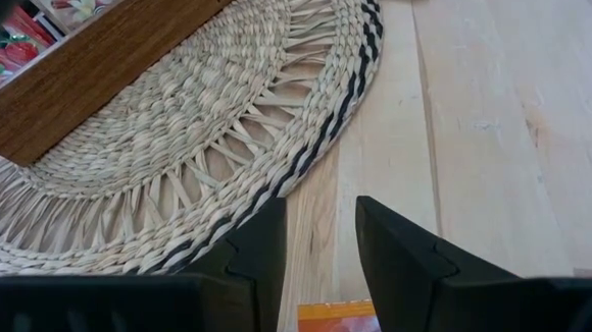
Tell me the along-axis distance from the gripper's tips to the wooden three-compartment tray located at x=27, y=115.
4.5 in.
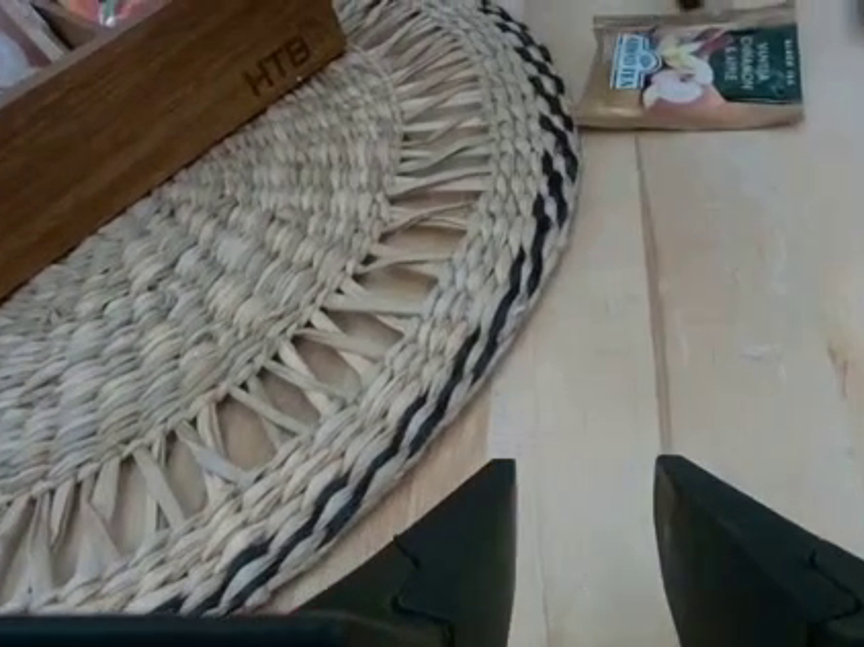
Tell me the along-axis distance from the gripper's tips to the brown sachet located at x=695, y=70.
6.6 in.
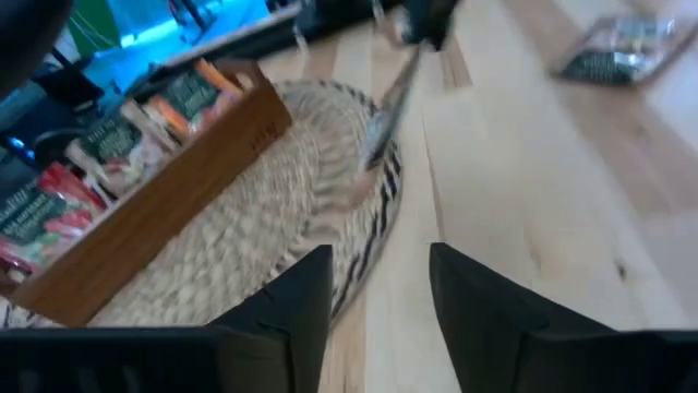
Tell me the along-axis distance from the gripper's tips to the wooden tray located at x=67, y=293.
4.3 in.
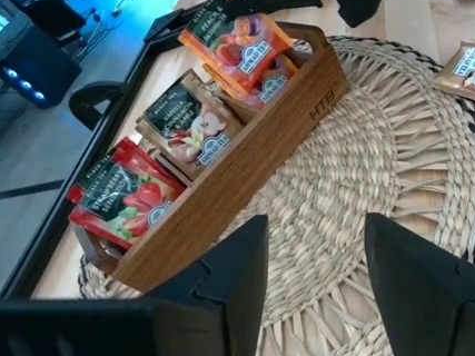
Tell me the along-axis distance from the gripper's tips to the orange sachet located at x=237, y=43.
8.7 in.
